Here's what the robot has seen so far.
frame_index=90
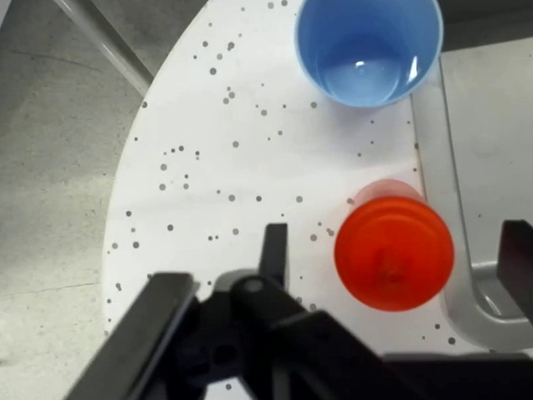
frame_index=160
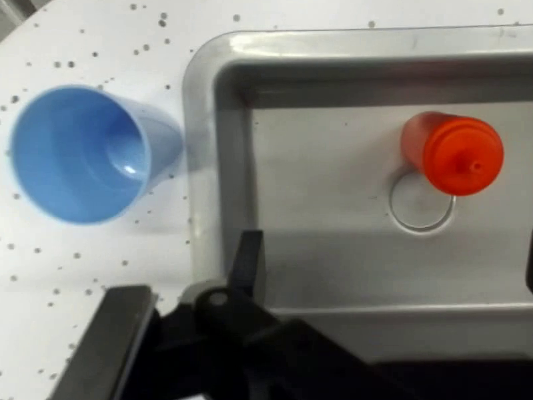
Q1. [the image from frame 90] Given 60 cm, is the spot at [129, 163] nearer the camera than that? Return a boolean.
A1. True

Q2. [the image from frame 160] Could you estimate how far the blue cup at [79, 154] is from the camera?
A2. About 22.0 cm from the camera.

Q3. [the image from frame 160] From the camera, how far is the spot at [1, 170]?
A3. I'd say 25.7 cm.

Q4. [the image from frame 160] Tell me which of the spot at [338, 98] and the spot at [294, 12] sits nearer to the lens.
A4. Should be the spot at [294, 12].

